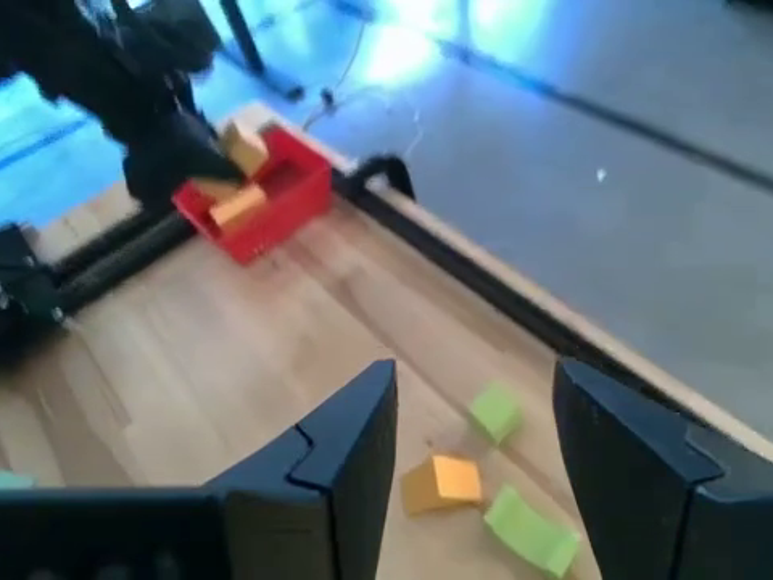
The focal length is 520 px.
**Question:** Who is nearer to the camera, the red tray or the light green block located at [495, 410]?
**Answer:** The light green block.

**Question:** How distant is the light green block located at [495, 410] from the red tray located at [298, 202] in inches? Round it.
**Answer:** Estimated: 13 inches.

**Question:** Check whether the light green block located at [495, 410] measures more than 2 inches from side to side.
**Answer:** no

